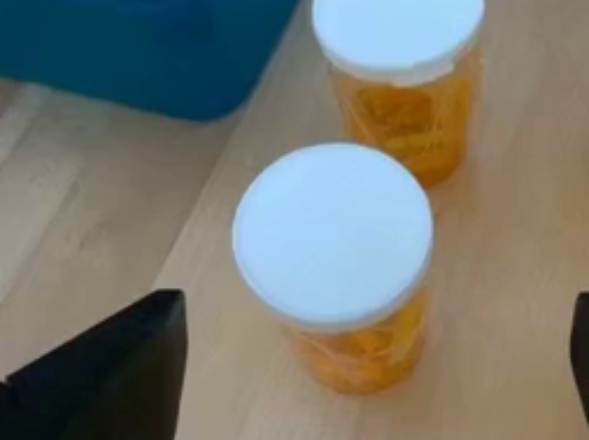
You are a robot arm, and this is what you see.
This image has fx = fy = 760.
From the image, the width of the white cap seen at (334, 224) is estimated at 44 millimeters.
The distance between the camera and the white cap seen at (334, 224) comes out to 169 millimeters.
